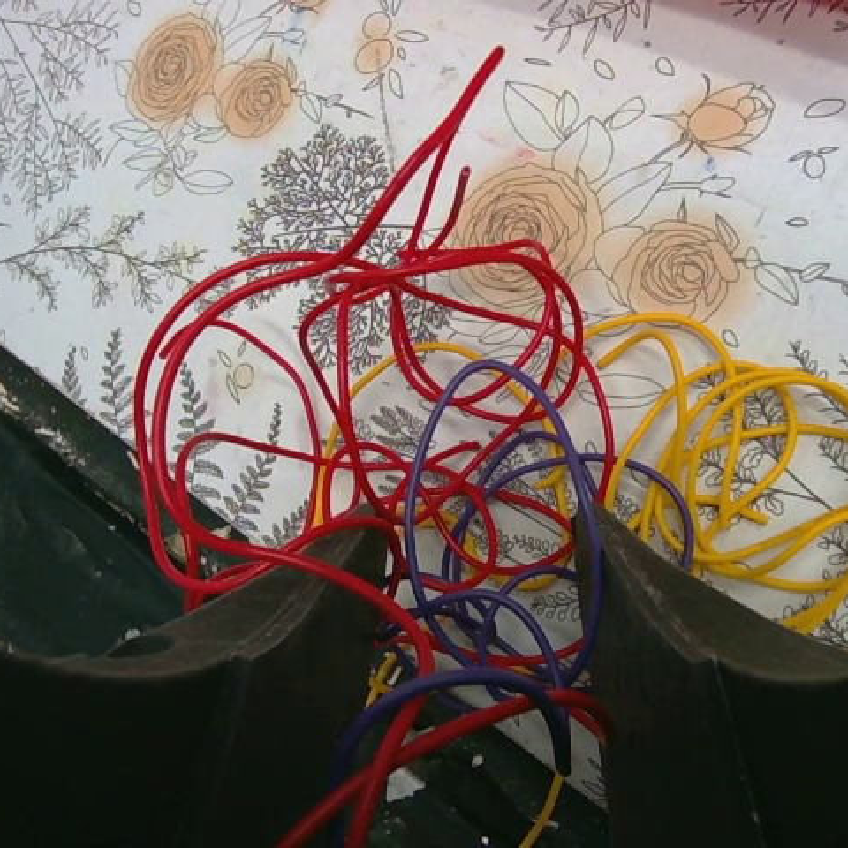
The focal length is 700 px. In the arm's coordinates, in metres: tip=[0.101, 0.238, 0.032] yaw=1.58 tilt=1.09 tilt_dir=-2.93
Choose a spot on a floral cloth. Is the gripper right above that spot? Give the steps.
Floral cloth: at (813, 177)
Spot straight below the gripper: (512, 525)
Offset right in the picture ≈ 0.073 m
Offset up in the picture ≈ 0.076 m
Picture right, in the arm's axes = (cos(yaw), sin(yaw)) = (cos(1.58), sin(1.58)) = (-0.009, 1.000)
Picture up, in the arm's axes = (-sin(yaw), cos(yaw)) = (-1.000, -0.009)
Move = offset right × picture right + offset up × picture up = 0.073 × (-0.009, 1.000) + 0.076 × (-1.000, -0.009) = (-0.077, 0.072) m
Goal = tip + move = (0.101, 0.238) + (-0.077, 0.072) = (0.024, 0.310) m
Distance to move = √((-0.077)² + 0.072²) = 0.105 m
Lined up (within 0.02 m)? 0.105 ≥ 0.02, so no
